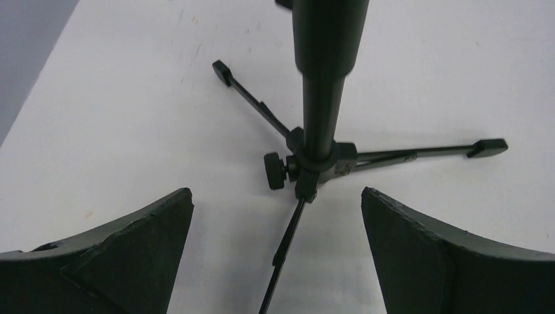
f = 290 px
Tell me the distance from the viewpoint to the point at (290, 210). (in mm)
approx. 188 millimeters

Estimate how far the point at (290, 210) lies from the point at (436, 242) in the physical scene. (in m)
approx. 0.115 meters

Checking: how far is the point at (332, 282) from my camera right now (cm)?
approx. 16.8 centimeters

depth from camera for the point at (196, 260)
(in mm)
approx. 182 millimeters

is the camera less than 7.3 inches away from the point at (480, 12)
no

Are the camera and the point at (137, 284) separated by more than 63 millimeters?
yes

